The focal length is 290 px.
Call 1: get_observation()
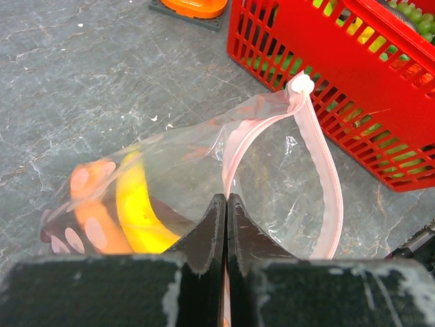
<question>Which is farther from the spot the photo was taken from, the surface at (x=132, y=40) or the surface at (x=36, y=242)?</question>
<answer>The surface at (x=132, y=40) is further away.</answer>
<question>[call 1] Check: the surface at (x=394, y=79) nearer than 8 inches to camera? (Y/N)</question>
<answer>N.</answer>
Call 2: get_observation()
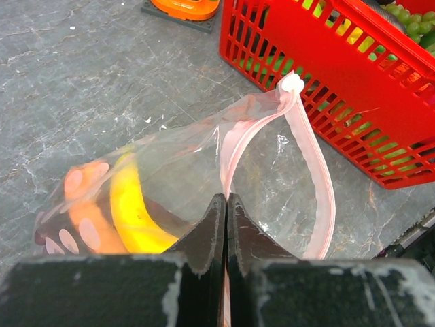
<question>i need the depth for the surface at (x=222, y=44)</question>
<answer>Maybe 19.0 inches.</answer>
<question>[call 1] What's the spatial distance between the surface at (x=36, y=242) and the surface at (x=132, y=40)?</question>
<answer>About 13.0 inches apart.</answer>
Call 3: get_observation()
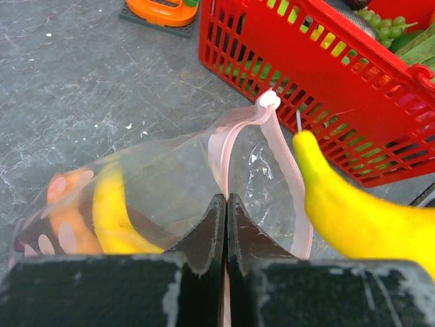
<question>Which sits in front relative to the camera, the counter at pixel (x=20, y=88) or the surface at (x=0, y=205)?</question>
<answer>It looks like the surface at (x=0, y=205) is nearer.</answer>
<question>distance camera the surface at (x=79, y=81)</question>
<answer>It's 18.0 inches away.</answer>
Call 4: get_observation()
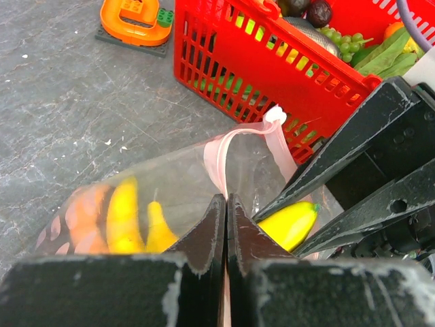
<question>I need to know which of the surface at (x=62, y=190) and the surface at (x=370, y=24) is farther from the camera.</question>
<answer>The surface at (x=370, y=24).</answer>
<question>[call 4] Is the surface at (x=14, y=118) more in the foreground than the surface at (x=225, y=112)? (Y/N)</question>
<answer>Y.</answer>
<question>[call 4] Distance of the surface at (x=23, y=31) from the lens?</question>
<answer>The surface at (x=23, y=31) sits about 20.0 inches away.</answer>
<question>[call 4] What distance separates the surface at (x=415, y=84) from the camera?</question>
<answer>Looks like 6.5 inches.</answer>
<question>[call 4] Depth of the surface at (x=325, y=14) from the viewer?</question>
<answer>21.3 inches from the camera.</answer>
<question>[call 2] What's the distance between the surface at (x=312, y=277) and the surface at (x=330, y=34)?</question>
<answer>It comes to 14.1 inches.</answer>
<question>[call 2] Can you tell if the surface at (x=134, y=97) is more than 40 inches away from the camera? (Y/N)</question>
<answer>N.</answer>
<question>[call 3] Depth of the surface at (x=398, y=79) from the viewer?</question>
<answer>I'd say 11.7 inches.</answer>
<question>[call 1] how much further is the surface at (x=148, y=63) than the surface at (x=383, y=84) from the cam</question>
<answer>Approximately 5.7 inches.</answer>
